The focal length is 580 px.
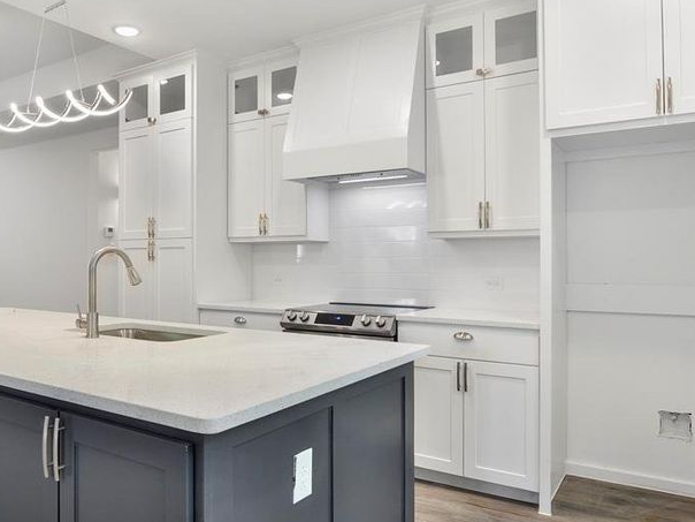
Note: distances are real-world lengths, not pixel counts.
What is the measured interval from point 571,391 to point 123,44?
139 inches

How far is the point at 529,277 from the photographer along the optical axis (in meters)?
3.53

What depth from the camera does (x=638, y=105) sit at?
106 inches

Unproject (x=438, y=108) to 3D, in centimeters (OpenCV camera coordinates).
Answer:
(52, -89, 348)

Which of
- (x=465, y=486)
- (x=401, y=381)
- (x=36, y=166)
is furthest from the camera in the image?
(x=36, y=166)

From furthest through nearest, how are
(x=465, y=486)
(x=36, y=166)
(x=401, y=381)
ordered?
(x=36, y=166)
(x=465, y=486)
(x=401, y=381)

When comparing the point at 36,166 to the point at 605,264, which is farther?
the point at 36,166

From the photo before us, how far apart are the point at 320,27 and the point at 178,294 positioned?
204 centimetres

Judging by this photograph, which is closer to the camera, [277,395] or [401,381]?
[277,395]

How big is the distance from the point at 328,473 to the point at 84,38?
3924 mm

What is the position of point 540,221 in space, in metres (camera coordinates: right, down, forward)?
(0.94, -0.19, 3.02)

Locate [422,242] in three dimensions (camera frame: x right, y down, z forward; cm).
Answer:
(48, -12, 386)

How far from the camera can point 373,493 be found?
1.85 metres

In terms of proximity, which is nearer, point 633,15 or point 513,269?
point 633,15

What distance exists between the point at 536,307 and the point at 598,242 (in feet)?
1.59

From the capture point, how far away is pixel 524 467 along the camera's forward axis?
118 inches

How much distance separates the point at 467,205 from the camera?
3.41 m

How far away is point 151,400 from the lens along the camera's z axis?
4.07 ft

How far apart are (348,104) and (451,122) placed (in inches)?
24.5

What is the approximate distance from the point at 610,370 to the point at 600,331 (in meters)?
0.22

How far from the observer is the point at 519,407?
2990mm

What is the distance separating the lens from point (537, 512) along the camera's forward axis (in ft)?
9.60

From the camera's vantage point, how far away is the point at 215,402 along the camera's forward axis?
124 centimetres
